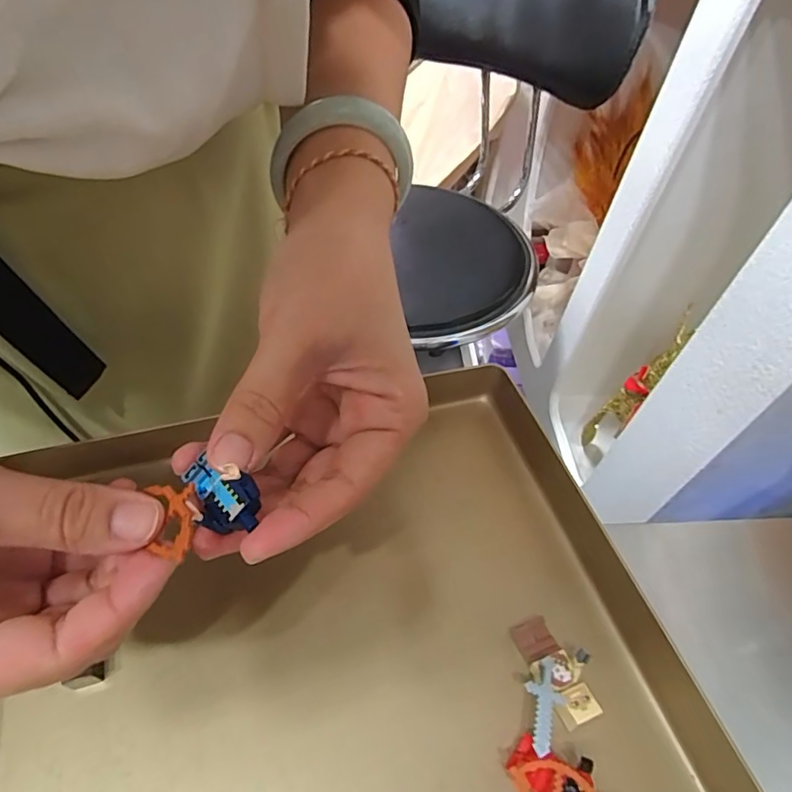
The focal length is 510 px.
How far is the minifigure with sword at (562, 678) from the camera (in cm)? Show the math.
Edge pixels: (521, 621), (551, 753)
True span ~ 5.5 cm
Span in pixels = sqrt((551 - 521)**2 + (753 - 621)**2) = 135 px
Depth = focal length * true span / span in pixels = 510 * 5.5 / 135 = 20.8 cm
